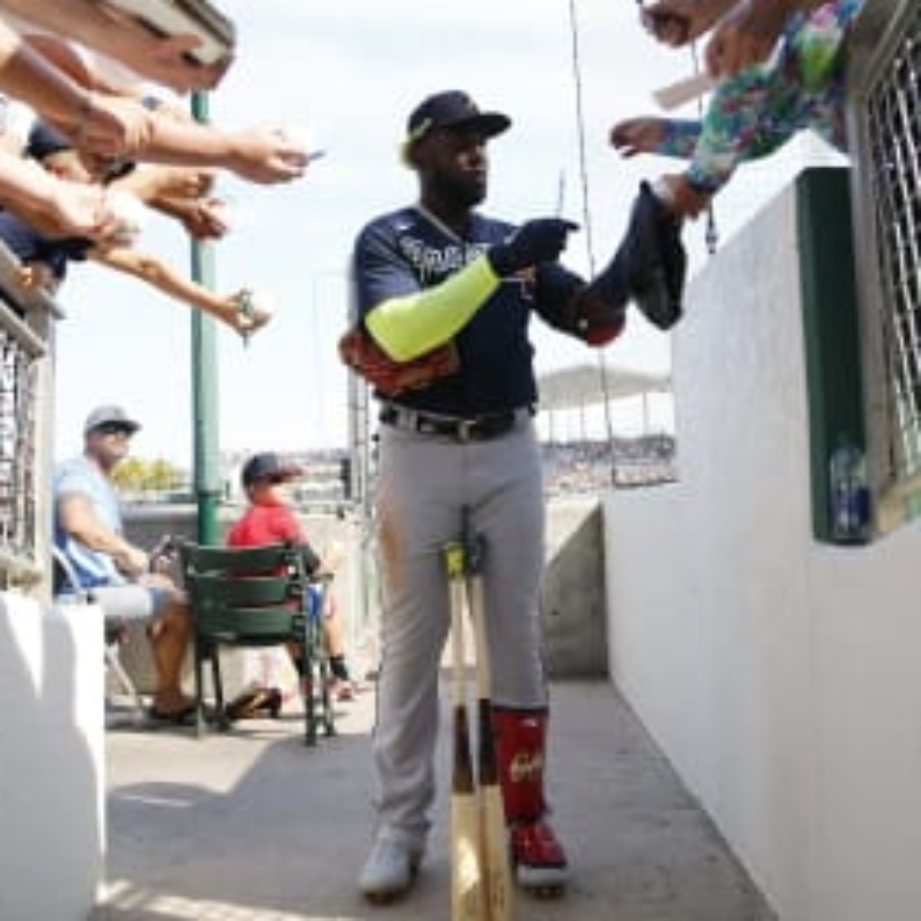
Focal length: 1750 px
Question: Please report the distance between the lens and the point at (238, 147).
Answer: about 9.7 ft

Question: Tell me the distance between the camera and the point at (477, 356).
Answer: about 13.6 ft

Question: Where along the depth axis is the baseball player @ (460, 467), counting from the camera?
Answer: about 13.7 ft

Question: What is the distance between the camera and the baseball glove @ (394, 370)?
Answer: about 13.5 ft

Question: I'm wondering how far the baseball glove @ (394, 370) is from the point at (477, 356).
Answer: about 0.7 ft

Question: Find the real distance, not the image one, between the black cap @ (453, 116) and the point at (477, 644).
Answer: about 4.2 ft

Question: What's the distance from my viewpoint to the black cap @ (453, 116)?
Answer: about 14.2 ft

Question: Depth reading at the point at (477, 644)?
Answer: about 13.2 ft

